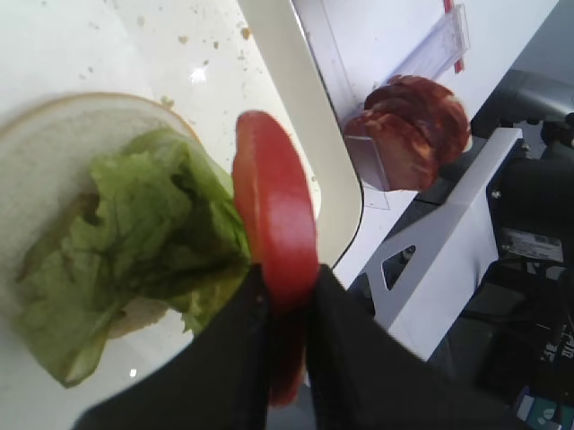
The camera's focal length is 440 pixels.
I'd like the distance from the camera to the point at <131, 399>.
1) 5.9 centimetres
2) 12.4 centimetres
1)
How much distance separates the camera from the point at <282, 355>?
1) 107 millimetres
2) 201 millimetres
1)
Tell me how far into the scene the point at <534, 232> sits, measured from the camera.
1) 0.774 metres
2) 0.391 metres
2)
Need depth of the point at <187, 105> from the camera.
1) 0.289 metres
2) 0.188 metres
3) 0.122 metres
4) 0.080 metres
2)
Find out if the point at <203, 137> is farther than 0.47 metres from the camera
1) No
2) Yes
1)
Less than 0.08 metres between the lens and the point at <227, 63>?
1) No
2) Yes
1)
